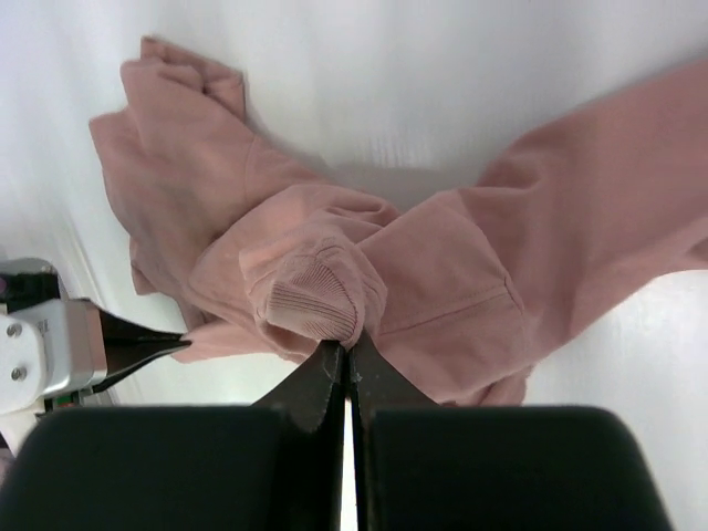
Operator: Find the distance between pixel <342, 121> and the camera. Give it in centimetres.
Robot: 27.7 centimetres
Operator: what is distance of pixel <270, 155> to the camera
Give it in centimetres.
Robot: 29.7 centimetres
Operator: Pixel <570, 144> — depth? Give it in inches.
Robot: 8.8 inches
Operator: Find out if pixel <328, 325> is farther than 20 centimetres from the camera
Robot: no
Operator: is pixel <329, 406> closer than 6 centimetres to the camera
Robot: no
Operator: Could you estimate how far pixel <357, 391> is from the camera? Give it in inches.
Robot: 3.4 inches
